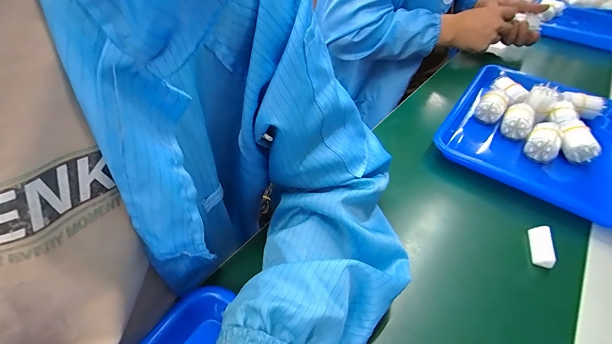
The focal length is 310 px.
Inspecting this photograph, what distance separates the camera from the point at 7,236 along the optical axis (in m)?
0.136

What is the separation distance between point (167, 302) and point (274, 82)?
8.46 inches

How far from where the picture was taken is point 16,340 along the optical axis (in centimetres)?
17.4

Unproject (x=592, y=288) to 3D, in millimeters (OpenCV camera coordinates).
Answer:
(292, 119, 321)

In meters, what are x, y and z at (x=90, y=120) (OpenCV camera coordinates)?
(-0.097, -0.023, 0.142)

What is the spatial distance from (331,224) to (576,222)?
0.332 metres

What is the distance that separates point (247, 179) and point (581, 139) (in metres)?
0.480

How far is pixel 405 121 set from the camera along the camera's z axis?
0.845 meters

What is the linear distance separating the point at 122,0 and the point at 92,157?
3.00 inches

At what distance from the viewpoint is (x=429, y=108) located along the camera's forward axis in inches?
30.52

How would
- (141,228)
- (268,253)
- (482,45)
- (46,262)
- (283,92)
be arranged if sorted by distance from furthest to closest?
(482,45) → (268,253) → (283,92) → (141,228) → (46,262)

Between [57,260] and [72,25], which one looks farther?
[57,260]

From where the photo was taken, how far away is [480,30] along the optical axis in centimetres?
66.2

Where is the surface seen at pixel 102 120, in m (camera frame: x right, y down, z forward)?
(-0.090, -0.023, 0.140)

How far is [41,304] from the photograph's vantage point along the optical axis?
0.558 feet

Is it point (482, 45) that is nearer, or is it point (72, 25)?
point (72, 25)

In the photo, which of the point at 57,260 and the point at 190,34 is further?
the point at 57,260

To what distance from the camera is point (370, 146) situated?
1.063 feet

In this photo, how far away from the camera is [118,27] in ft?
0.433

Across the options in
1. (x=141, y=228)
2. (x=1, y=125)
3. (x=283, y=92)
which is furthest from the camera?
(x=283, y=92)

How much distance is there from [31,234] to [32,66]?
74 mm

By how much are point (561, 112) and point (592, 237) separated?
0.732 ft

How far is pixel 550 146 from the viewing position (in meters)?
0.431
